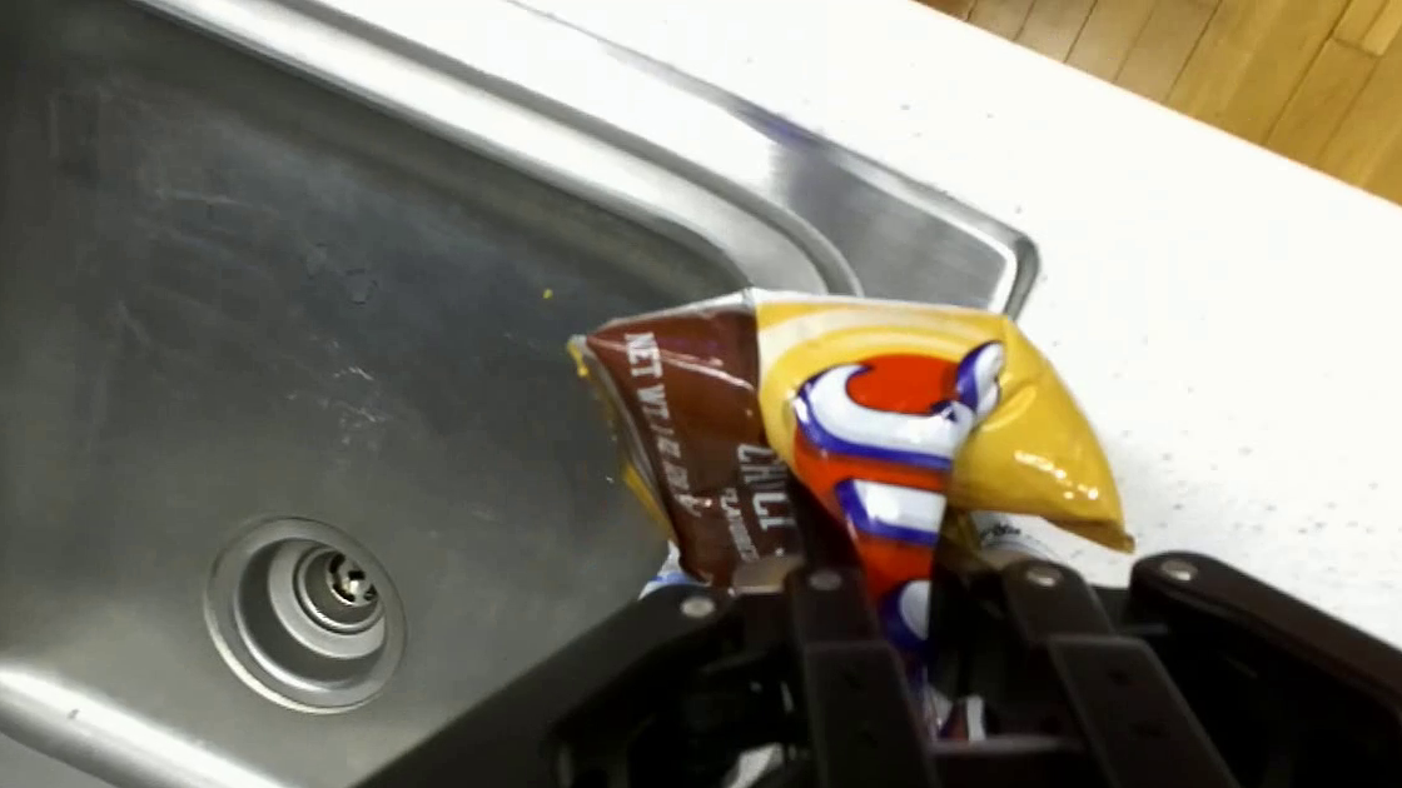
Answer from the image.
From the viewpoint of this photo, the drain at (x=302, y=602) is 20.3in away.
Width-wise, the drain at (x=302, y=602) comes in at 4.4in.
